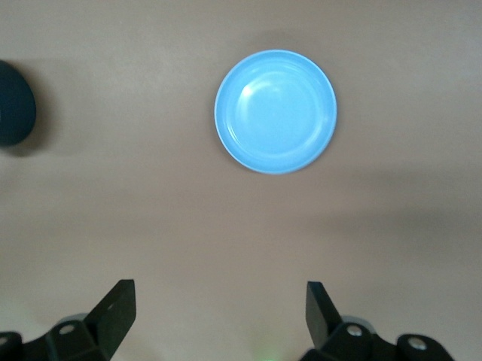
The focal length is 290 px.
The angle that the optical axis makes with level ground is 75 deg.
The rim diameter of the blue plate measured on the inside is 18.4 cm.
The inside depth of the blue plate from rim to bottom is 1.5 cm.
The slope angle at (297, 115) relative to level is 2 deg.
